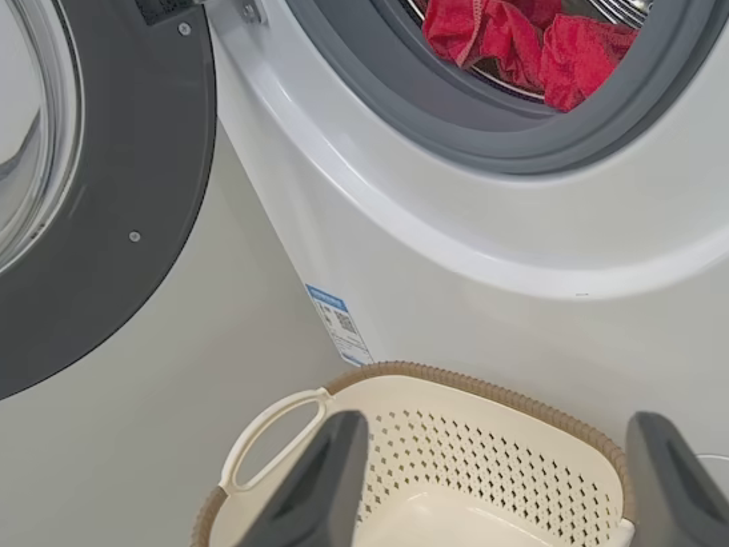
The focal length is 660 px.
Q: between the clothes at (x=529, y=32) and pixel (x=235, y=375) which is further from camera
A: pixel (x=235, y=375)
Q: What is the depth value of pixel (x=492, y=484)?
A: 52.6 cm
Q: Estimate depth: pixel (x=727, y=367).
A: 32.7 cm
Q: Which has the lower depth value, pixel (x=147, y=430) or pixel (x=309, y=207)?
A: pixel (x=309, y=207)
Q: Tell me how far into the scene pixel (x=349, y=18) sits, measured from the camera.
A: 45.7 cm
